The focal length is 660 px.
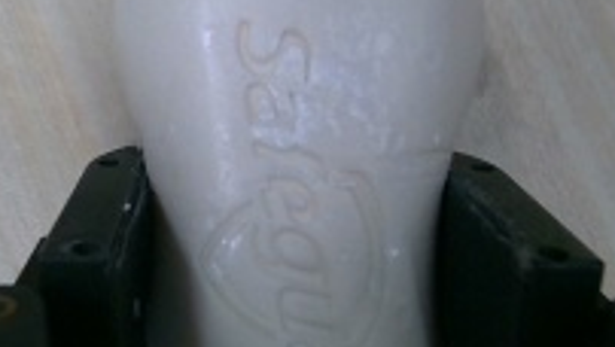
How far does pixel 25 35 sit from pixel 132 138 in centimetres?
2.7

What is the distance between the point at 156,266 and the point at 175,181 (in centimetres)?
1.2

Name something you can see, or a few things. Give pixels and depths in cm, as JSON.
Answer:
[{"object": "white soap bar", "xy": [293, 223], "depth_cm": 7.0}]

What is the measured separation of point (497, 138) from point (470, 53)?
0.05 m

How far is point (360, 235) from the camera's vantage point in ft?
0.23

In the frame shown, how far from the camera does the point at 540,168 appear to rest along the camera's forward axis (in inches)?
5.08

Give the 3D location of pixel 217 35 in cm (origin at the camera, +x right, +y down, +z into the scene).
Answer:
(-0.9, -1.4, 6.8)

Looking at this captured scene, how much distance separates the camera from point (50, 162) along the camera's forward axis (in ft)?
0.39

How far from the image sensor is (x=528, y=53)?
127mm

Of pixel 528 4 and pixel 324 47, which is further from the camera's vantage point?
pixel 528 4

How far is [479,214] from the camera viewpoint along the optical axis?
0.08m

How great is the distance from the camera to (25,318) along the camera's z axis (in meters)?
0.06

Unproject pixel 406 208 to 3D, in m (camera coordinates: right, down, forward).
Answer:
(0.010, 0.004, 0.073)

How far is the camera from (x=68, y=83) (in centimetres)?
11.7

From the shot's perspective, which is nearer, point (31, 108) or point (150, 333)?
point (150, 333)

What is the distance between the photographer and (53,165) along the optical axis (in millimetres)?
118

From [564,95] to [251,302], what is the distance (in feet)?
0.28
